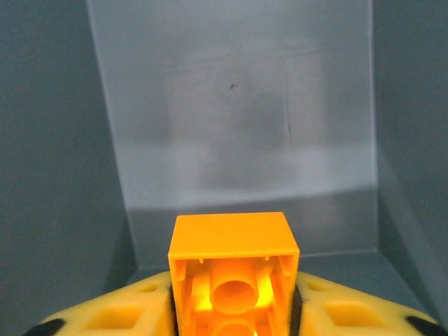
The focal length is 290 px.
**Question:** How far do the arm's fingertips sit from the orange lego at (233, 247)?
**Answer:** 2.5 cm

